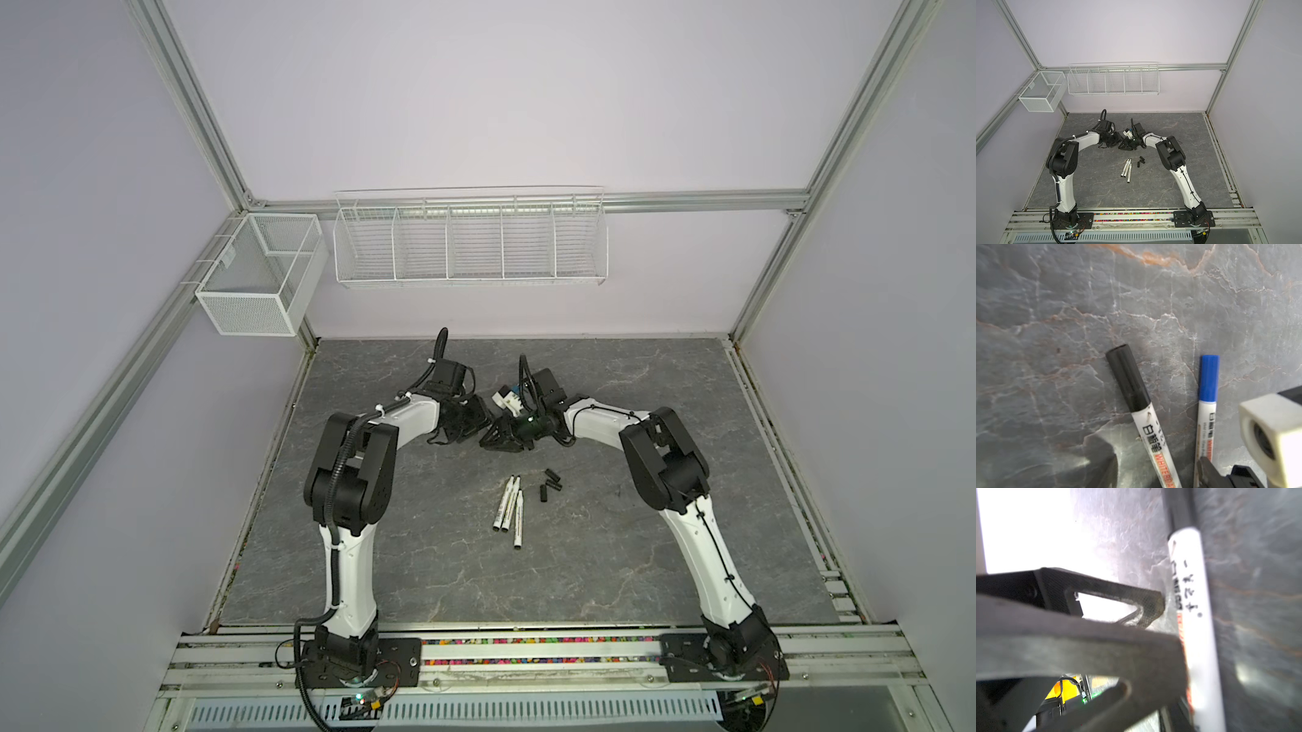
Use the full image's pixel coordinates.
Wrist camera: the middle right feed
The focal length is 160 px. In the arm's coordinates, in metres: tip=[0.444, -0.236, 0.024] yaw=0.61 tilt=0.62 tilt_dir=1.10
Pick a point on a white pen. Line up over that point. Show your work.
White pen: at (1153, 446)
Going straight down, the gripper lands at: (1138, 453)
Offset right in the image ≈ 0.008 m
Offset up in the image ≈ 0.006 m
Image right, in the arm's axes = (cos(yaw), sin(yaw)) = (cos(0.61), sin(0.61)) = (0.820, 0.573)
Image up, in the arm's axes = (-sin(yaw), cos(yaw)) = (-0.573, 0.820)
Move = offset right · image right + offset up · image up = 0.008 · (0.820, 0.573) + 0.006 · (-0.573, 0.820) = (0.003, 0.010) m
Goal = tip + move = (0.444, -0.236) + (0.003, 0.010) = (0.447, -0.226) m
Length of the move = √(0.003² + 0.010²) = 0.010 m
Lined up already (within 0.02 m)? 0.010 < 0.02, so yes
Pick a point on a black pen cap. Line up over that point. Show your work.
Black pen cap: at (1128, 377)
Going straight down, the gripper lands at: (1138, 453)
Offset right in the image ≈ -0.009 m
Offset up in the image ≈ 0.052 m
Image right, in the arm's axes = (cos(yaw), sin(yaw)) = (cos(0.61), sin(0.61)) = (0.820, 0.573)
Image up, in the arm's axes = (-sin(yaw), cos(yaw)) = (-0.573, 0.820)
Move = offset right · image right + offset up · image up = -0.009 · (0.820, 0.573) + 0.052 · (-0.573, 0.820) = (-0.037, 0.037) m
Goal = tip + move = (0.444, -0.236) + (-0.037, 0.037) = (0.407, -0.199) m
Length of the move = √((-0.037)² + 0.037²) = 0.052 m
Lined up already (within 0.02 m)? 0.052 ≥ 0.02, so no
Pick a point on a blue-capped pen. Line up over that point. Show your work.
Blue-capped pen: at (1206, 420)
Going straight down, the gripper lands at: (1138, 453)
Offset right in the image ≈ 0.055 m
Offset up in the image ≈ 0.014 m
Image right, in the arm's axes = (cos(yaw), sin(yaw)) = (cos(0.61), sin(0.61)) = (0.820, 0.573)
Image up, in the arm's axes = (-sin(yaw), cos(yaw)) = (-0.573, 0.820)
Move = offset right · image right + offset up · image up = 0.055 · (0.820, 0.573) + 0.014 · (-0.573, 0.820) = (0.037, 0.043) m
Goal = tip + move = (0.444, -0.236) + (0.037, 0.043) = (0.481, -0.193) m
Length of the move = √(0.037² + 0.043²) = 0.057 m
Lined up already (within 0.02 m)? 0.057 ≥ 0.02, so no
